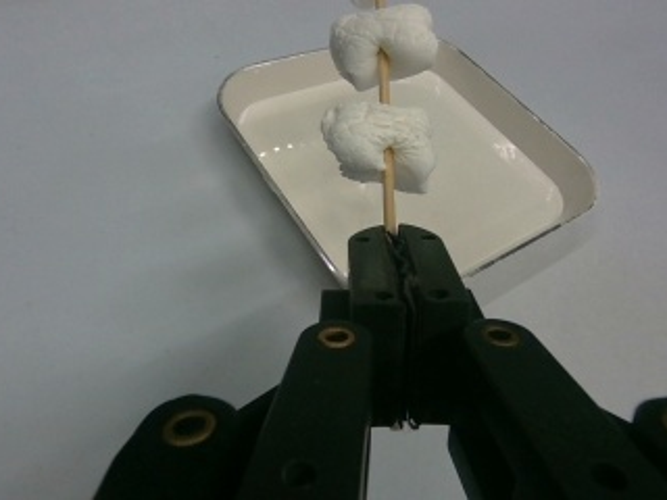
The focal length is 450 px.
* **distance camera to the point at (499, 184):** 231 mm
* **depth gap the tray at (551, 157) vs the marshmallows at (378, 144):** 144 mm
* **foreground pick, the point at (299, 253) vs the point at (305, 361):** the point at (305, 361)
